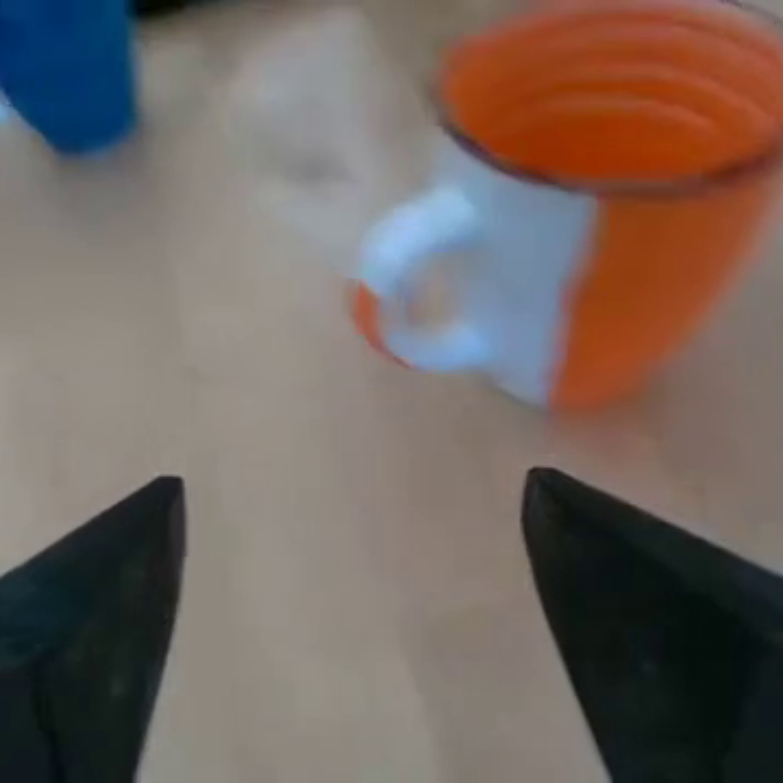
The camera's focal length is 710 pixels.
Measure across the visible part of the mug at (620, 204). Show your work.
Real size ≈ 8.0 cm
Edge pixels: (442, 125), (742, 258)
Size in pixels = sqrt((742 - 442)^2 + (258 - 125)^2) = 328 px
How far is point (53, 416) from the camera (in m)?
0.272
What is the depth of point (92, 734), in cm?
6.9
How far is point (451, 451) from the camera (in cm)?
23.4
